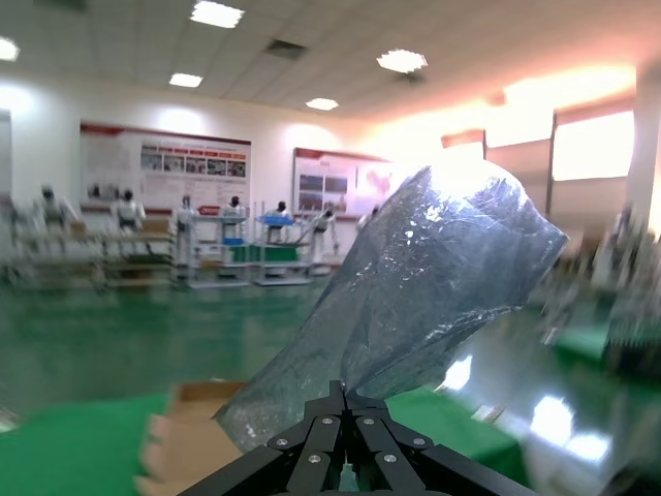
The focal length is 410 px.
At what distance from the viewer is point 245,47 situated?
594.5 centimetres

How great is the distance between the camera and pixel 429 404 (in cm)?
117.7

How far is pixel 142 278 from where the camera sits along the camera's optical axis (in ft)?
21.407

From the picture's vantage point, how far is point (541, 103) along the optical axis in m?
7.805

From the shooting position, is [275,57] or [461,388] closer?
[461,388]

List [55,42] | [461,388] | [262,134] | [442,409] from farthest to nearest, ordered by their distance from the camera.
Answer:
1. [262,134]
2. [55,42]
3. [461,388]
4. [442,409]

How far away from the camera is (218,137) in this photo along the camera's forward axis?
831.6 centimetres

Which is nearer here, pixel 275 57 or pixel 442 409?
pixel 442 409

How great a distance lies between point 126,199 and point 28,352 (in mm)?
3688

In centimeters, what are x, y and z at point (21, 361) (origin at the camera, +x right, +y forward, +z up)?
(-300.7, 392.9, -112.7)

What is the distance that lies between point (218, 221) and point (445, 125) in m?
5.870

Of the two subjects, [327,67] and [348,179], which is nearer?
[327,67]

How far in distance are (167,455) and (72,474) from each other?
7.04 inches

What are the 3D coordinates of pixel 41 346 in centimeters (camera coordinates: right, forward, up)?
(-306.9, 430.1, -107.8)

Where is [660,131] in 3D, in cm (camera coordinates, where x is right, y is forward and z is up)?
(497.7, 599.5, 171.1)

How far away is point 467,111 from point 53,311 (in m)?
8.265

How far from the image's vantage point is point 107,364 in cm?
394.1

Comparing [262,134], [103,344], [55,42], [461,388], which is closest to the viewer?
[461,388]

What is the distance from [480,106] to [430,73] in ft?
6.801

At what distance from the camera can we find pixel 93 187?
7.396 metres

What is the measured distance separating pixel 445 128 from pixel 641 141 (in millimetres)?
4253

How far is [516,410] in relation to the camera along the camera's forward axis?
308.5 cm

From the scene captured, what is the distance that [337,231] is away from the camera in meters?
9.398
